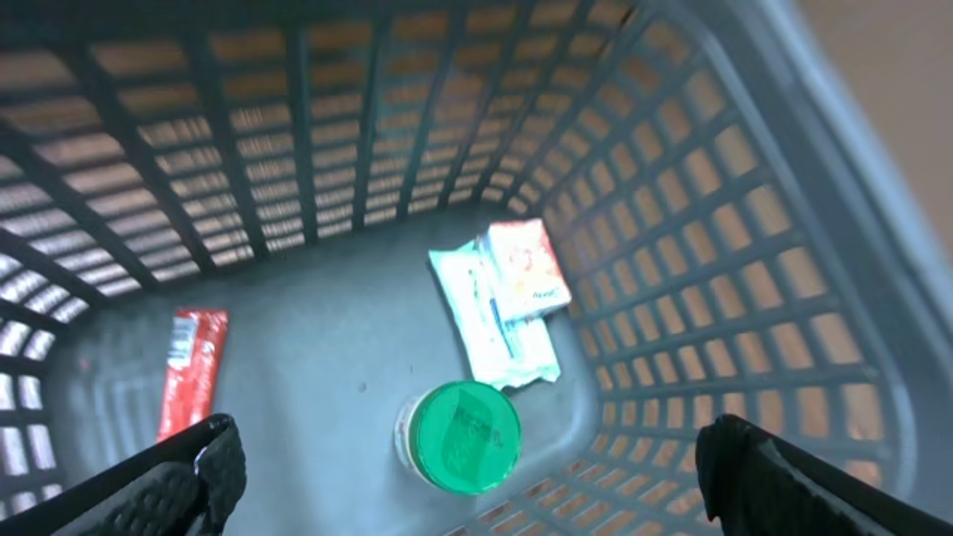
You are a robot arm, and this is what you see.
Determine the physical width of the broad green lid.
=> 65 mm
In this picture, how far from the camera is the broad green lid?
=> 285 mm
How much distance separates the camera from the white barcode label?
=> 327 mm
